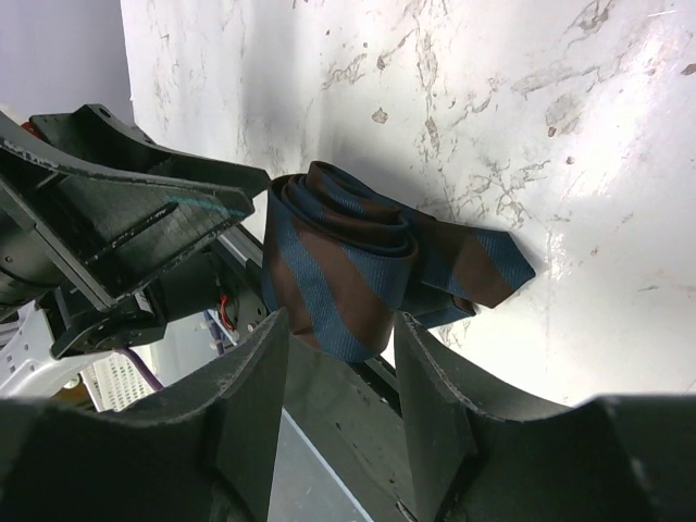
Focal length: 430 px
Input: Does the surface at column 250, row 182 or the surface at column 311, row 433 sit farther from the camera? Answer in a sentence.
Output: Between the surface at column 250, row 182 and the surface at column 311, row 433, the object deeper in the scene is the surface at column 311, row 433.
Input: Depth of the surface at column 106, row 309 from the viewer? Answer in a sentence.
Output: The z-distance from the camera to the surface at column 106, row 309 is 203 millimetres.
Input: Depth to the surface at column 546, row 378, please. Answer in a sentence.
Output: From the look of it, the surface at column 546, row 378 is 186 millimetres from the camera.
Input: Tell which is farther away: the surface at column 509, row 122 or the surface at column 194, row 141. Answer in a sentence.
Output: Between the surface at column 509, row 122 and the surface at column 194, row 141, the one lying at greater depth is the surface at column 194, row 141.
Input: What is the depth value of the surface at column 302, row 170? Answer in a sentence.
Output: The scene depth at the surface at column 302, row 170 is 285 millimetres.
